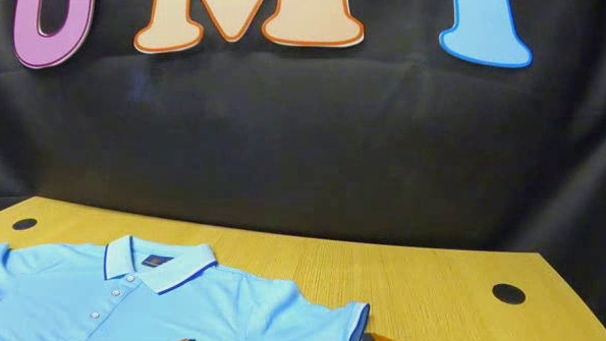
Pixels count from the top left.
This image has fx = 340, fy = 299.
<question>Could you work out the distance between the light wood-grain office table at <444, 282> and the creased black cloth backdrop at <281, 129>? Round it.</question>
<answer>They're about 35 cm apart.</answer>
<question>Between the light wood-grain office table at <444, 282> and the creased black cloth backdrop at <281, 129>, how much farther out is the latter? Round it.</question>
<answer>Estimated 9 cm.</answer>
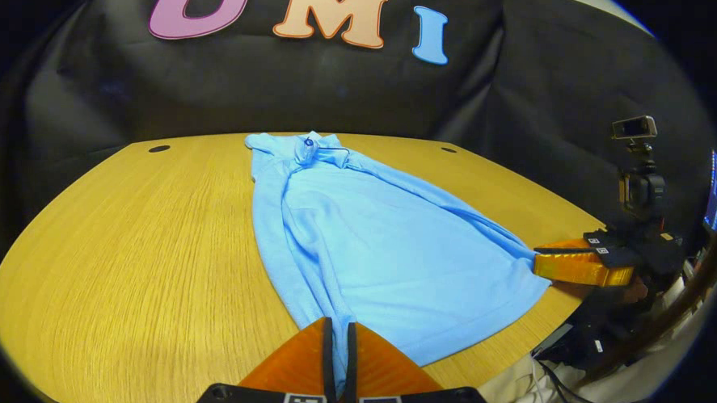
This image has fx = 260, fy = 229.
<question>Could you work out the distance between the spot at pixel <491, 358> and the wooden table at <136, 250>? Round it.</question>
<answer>They're about 32 cm apart.</answer>
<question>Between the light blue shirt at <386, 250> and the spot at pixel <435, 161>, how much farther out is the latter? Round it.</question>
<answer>Estimated 35 cm.</answer>
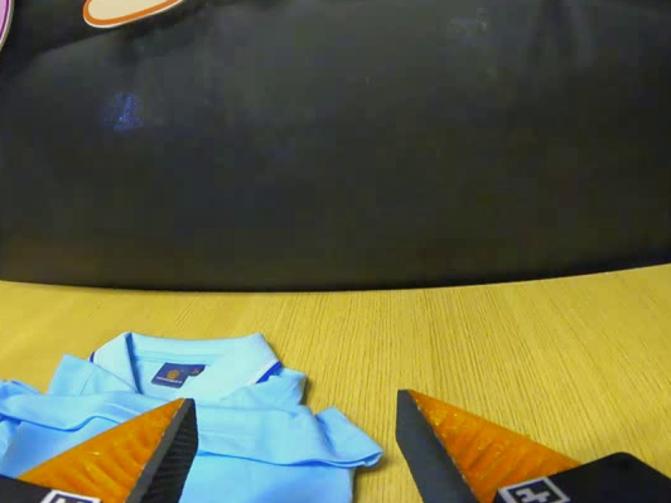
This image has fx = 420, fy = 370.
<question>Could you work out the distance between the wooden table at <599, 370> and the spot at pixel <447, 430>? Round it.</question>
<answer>They're about 22 cm apart.</answer>
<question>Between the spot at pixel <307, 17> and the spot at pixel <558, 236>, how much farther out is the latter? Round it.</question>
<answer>Estimated 8 cm.</answer>
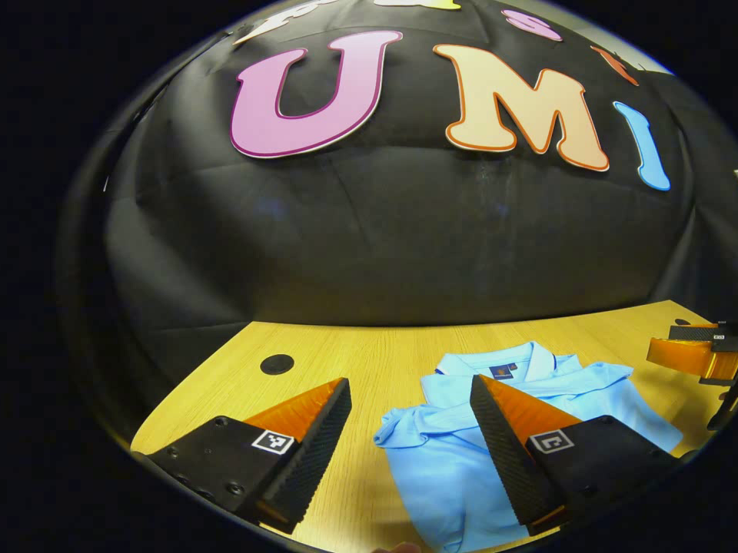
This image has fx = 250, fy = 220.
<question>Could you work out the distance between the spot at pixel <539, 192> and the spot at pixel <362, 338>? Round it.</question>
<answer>They're about 39 cm apart.</answer>
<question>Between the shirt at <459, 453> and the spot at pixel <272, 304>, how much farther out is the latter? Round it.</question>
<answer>Estimated 28 cm.</answer>
